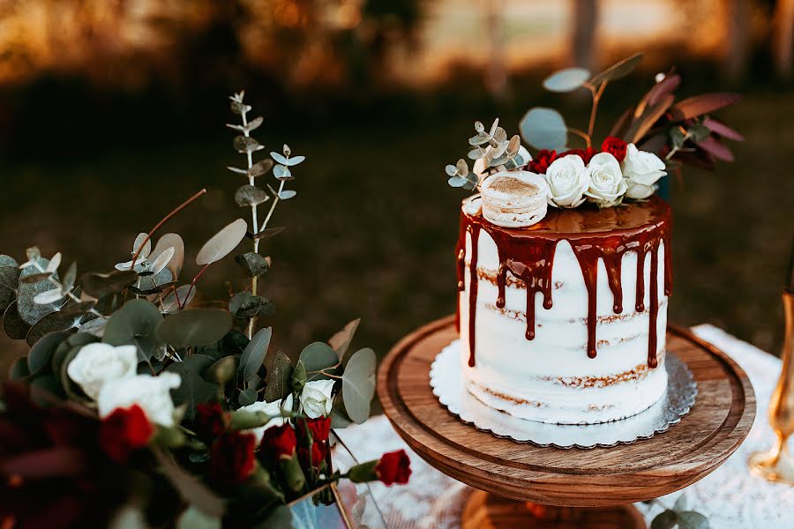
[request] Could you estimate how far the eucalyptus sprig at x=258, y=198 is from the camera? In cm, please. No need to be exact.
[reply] 82 cm.
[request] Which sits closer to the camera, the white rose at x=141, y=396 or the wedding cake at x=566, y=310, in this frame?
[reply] The white rose.
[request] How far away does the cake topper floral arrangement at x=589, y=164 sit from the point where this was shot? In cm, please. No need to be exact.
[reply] 88 cm.
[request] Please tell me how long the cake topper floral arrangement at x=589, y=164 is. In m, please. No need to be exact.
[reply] 0.24 m.
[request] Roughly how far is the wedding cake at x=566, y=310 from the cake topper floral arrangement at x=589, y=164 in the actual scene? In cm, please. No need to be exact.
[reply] 12 cm.
